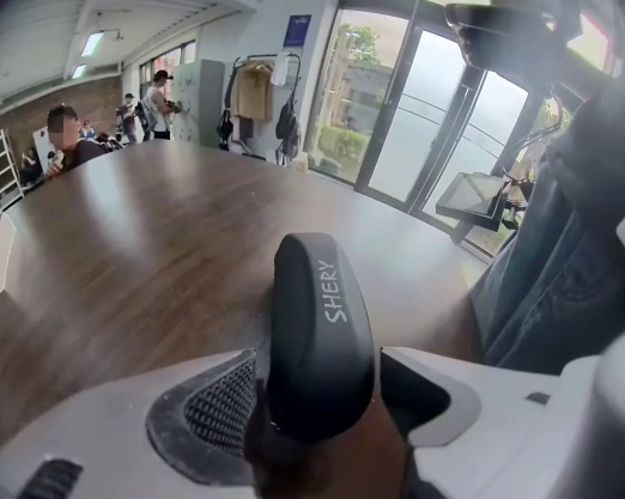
<question>Give the range difference of pixel (304, 150) relative to pixel (169, 157).</question>
<answer>2.209 m</answer>
<question>Find the depth of pixel (304, 121).</question>
<answer>2.265 m</answer>
<question>Checking: how far is pixel (364, 290) from my camera right now?</question>
<answer>0.203 m</answer>
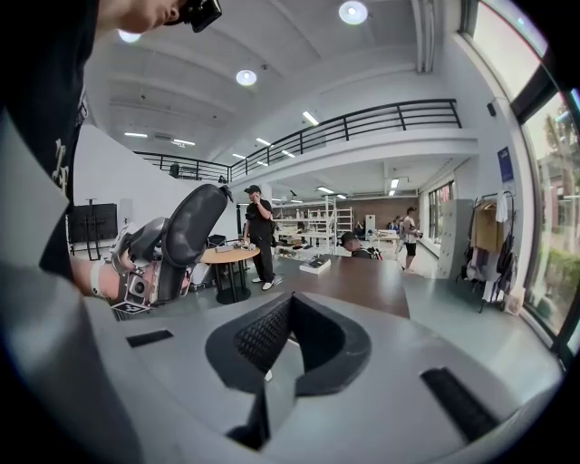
<question>Give the range difference of pixel (261, 106) relative to pixel (243, 293).</question>
<answer>1.614 m</answer>
<question>Find the depth of the table at (358, 277).</question>
<answer>0.945 m</answer>
<question>Checking: how far is pixel (275, 174) from my camera right now?</question>
<answer>3.965 m</answer>
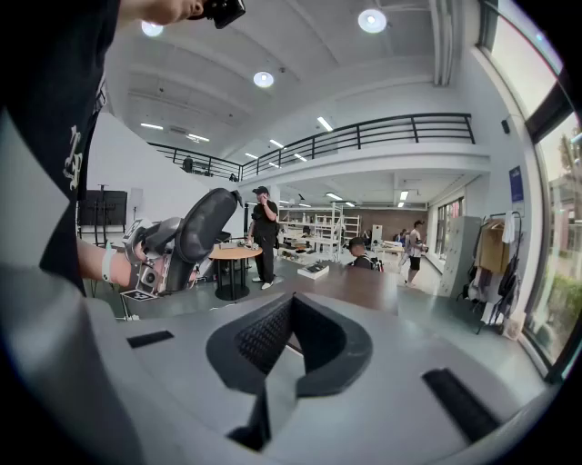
<question>Give the range difference of pixel (208, 298) relative to the table at (359, 283).</question>
<answer>0.819 m</answer>
<question>Find the depth of pixel (316, 201).</question>
<answer>6.713 m</answer>
<question>Checking: how far is pixel (317, 279) from my camera right now?</question>
<answer>1.090 m</answer>
